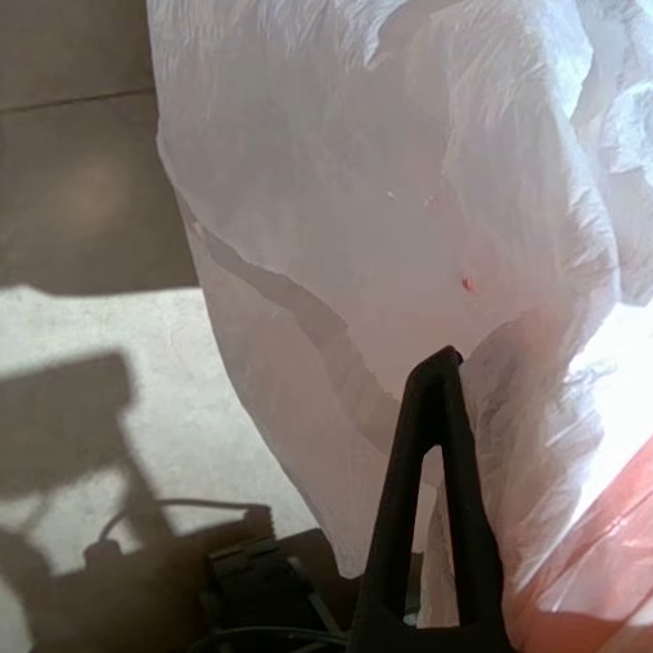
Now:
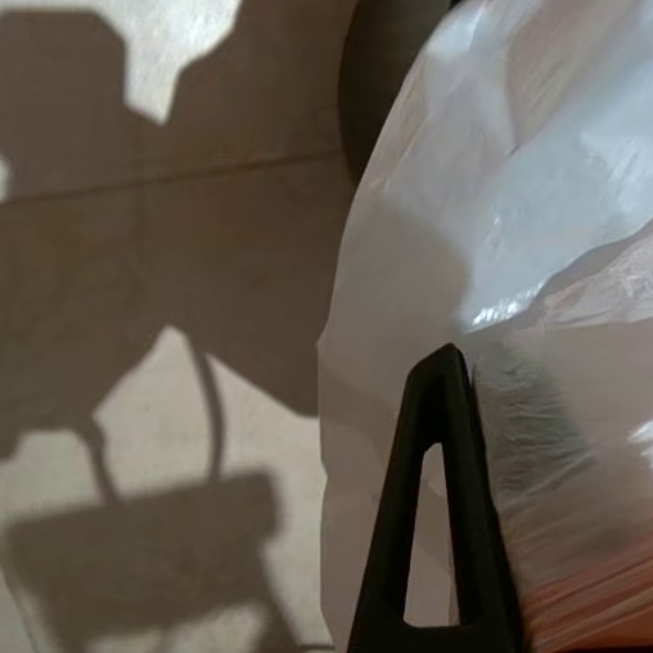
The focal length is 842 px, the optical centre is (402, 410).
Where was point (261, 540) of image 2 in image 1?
[121, 410]
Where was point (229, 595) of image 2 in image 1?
[97, 459]
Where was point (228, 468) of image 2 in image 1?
[90, 348]
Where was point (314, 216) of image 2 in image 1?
[144, 138]
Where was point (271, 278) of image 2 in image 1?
[113, 188]
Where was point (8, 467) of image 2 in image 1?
out of view
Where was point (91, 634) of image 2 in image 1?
out of view
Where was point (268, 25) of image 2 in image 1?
out of view
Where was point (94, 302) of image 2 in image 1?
out of view
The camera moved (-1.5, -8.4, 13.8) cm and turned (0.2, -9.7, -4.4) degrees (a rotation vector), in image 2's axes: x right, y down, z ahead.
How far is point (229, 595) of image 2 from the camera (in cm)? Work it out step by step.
Same point in image 1: (97, 459)
Lens distortion: small
Corrected for the turn = (97, 459) rotated by (-0.2, 9.7, 4.4) degrees = (247, 443)
Disparity in y = 443 - 595 = -152 px
Pixels from centre = 443 - 410 = 33 px
Depth = (focal length * move down - pixels from centre * move ahead) / disparity = (842 * (-8.4) - 33 * 13.8) / (-152) = (-7072.8 - 455.4) / (-152) = -7528.2 / (-152) = 49.5 cm
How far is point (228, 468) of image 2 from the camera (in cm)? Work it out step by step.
Same point in image 1: (90, 348)
Lens distortion: small
Corrected for the turn = (90, 348) rotated by (-0.2, 9.7, 4.4) degrees = (249, 336)
Disparity in y = 336 - 468 = -132 px
Pixels from centre = 336 - 410 = -74 px
Depth = (focal length * move down - pixels from centre * move ahead) / disparity = (842 * (-8.4) - (-74) * 13.8) / (-132) = (-7072.8 - (-1021.2)) / (-132) = -6051.6 / (-132) = 45.8 cm
